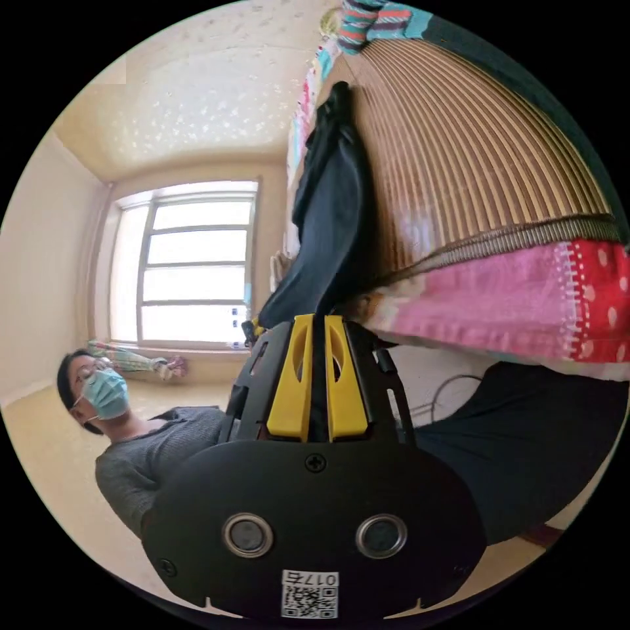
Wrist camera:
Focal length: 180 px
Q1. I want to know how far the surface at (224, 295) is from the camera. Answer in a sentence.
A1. The distance between the lens and the surface at (224, 295) is 206.1 centimetres.

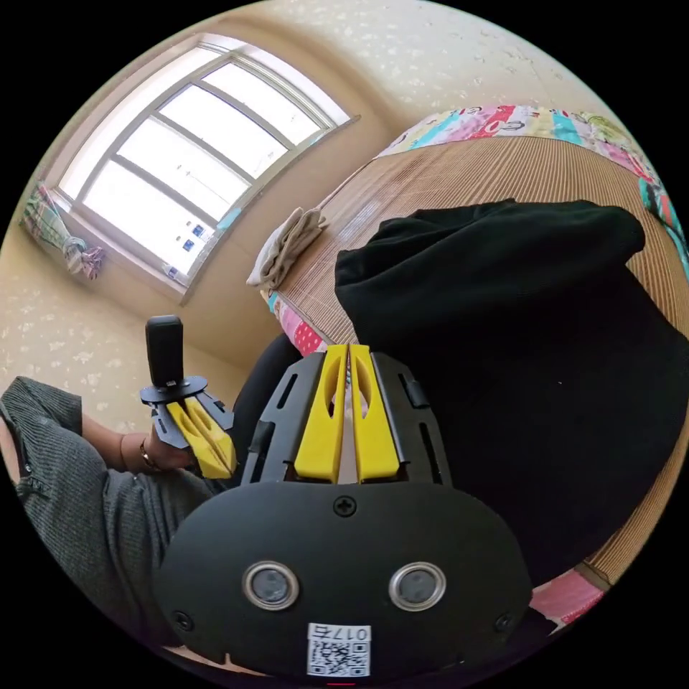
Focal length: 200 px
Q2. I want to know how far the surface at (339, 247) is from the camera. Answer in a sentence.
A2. The distance between the lens and the surface at (339, 247) is 59.0 centimetres.

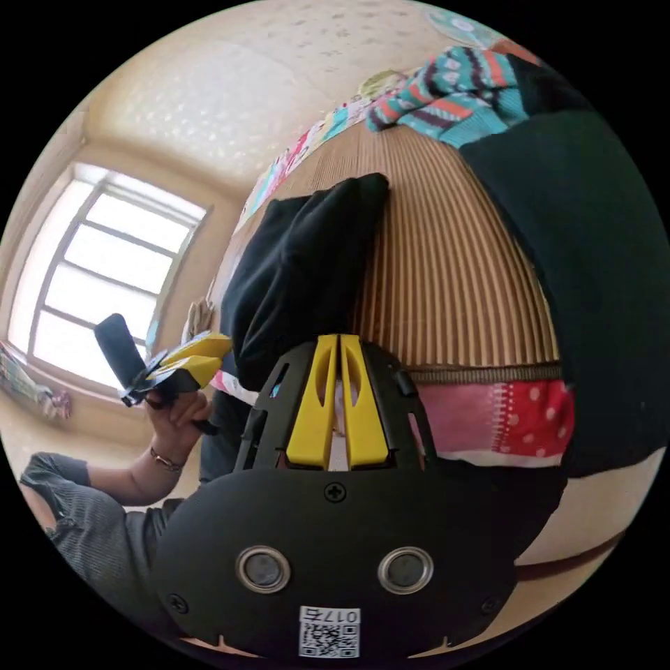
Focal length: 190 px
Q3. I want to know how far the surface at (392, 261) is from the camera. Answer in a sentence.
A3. The distance between the lens and the surface at (392, 261) is 23.3 centimetres.

